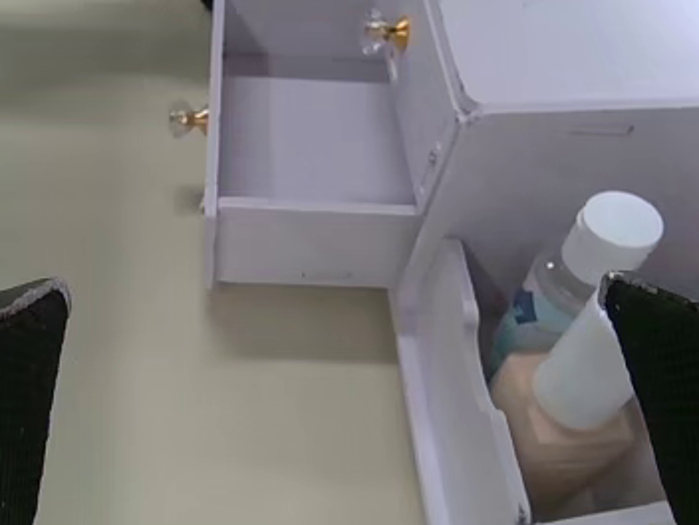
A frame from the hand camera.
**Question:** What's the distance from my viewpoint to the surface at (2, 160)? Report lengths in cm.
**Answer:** Roughly 35.9 cm

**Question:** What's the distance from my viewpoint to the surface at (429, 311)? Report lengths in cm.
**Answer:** Roughly 30.4 cm

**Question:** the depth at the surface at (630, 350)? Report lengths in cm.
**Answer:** Roughly 10.3 cm

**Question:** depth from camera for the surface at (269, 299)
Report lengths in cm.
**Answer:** Roughly 33.9 cm

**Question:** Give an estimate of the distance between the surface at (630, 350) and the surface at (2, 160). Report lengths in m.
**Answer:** Roughly 0.330 m

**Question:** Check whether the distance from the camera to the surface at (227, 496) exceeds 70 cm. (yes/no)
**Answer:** No

